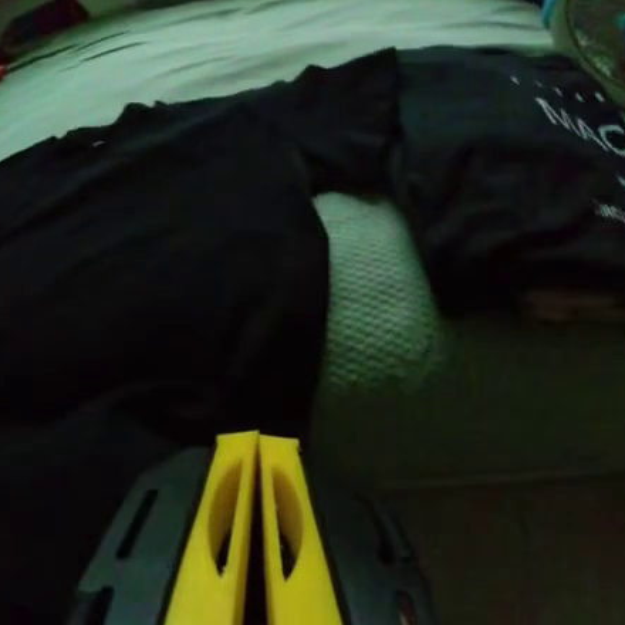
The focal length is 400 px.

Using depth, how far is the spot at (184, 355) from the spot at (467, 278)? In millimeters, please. About 200 millimeters
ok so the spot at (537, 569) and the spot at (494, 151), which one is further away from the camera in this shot The spot at (537, 569)
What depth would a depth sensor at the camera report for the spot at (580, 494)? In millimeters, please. About 669 millimeters
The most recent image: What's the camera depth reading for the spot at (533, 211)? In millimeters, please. About 262 millimeters
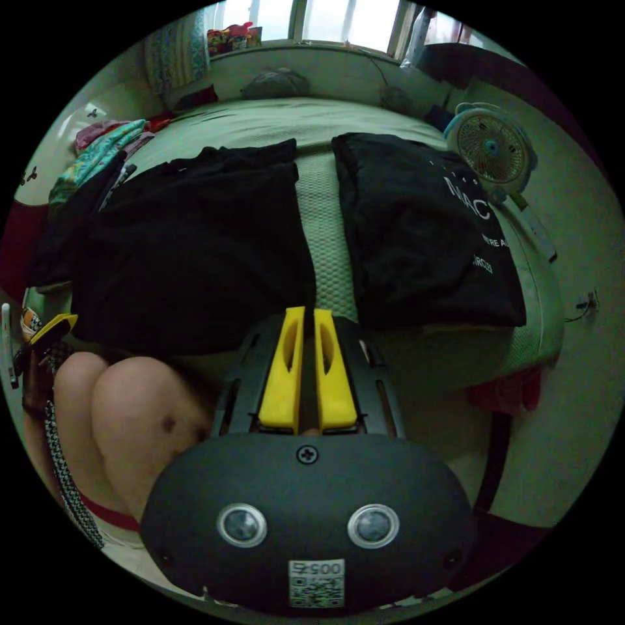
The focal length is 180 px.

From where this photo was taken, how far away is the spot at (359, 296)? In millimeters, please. About 157 millimeters
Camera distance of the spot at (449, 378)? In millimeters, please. About 216 millimeters
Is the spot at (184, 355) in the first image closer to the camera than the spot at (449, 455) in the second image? Yes
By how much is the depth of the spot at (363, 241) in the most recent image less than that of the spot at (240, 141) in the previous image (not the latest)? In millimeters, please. 251 millimeters
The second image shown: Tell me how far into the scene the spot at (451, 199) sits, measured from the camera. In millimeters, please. About 175 millimeters
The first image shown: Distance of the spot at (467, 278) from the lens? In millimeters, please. About 251 millimeters
